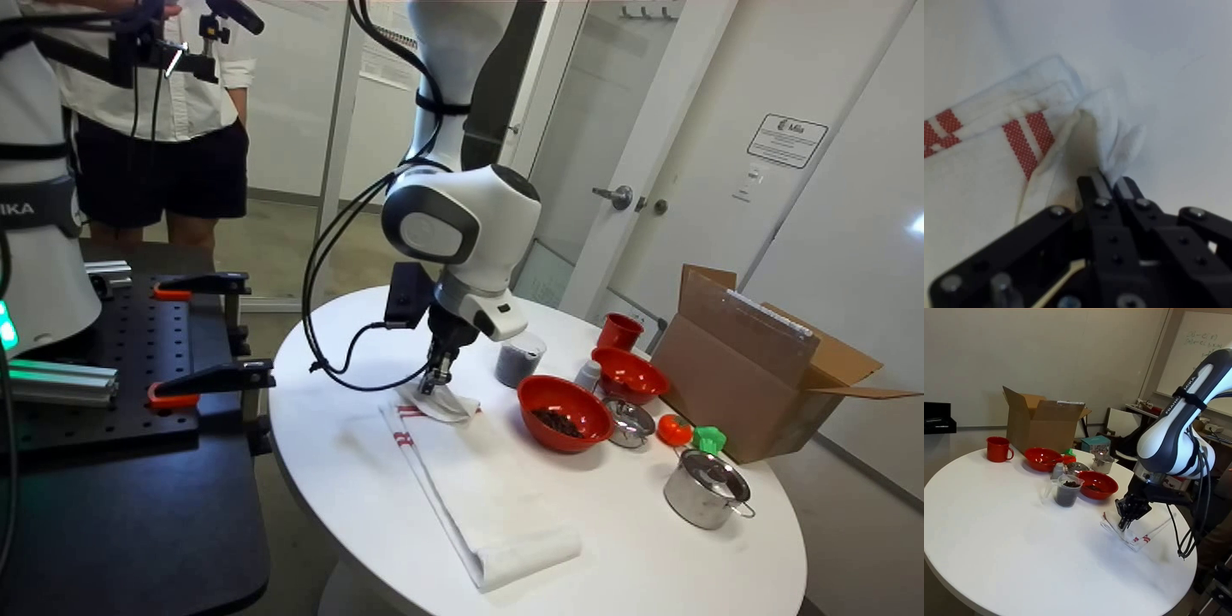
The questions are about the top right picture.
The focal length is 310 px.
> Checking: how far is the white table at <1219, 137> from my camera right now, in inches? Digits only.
8.5
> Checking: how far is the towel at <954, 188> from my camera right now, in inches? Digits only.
7.1
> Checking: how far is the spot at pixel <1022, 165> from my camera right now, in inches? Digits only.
7.3
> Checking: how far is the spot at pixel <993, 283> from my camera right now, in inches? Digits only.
3.4
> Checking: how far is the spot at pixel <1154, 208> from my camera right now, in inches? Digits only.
5.2
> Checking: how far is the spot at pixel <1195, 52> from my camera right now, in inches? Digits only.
7.7
